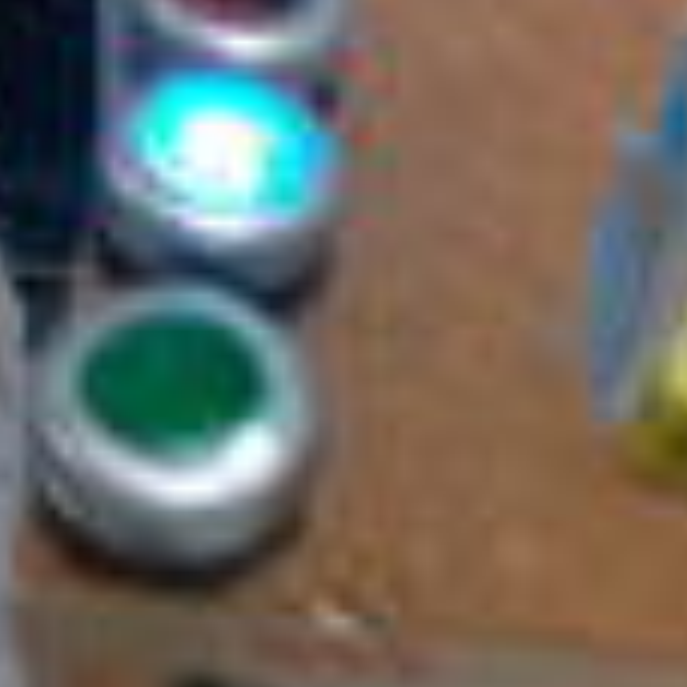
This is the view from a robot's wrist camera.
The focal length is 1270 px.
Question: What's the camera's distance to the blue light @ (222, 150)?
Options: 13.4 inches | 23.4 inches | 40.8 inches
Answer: 13.4 inches

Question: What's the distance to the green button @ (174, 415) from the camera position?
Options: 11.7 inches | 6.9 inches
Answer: 11.7 inches

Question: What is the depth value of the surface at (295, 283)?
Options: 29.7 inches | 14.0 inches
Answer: 14.0 inches

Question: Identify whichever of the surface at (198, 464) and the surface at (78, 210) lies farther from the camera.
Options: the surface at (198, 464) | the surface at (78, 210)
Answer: the surface at (78, 210)

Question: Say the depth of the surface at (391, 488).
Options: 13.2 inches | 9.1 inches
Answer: 13.2 inches

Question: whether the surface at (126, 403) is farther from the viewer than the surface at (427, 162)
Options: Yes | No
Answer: No

